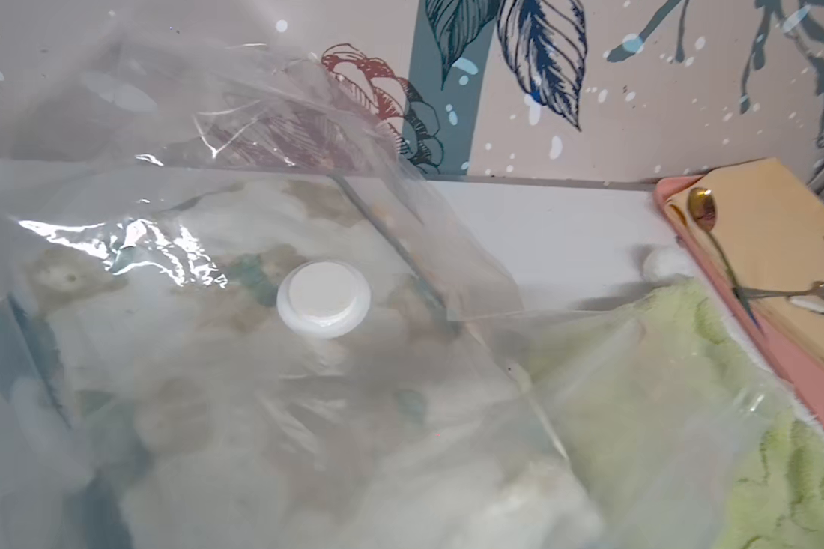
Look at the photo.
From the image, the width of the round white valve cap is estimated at 60 mm.
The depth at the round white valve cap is 322 mm.
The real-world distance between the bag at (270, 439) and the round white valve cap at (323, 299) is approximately 93 mm.
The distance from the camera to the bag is 264 mm.
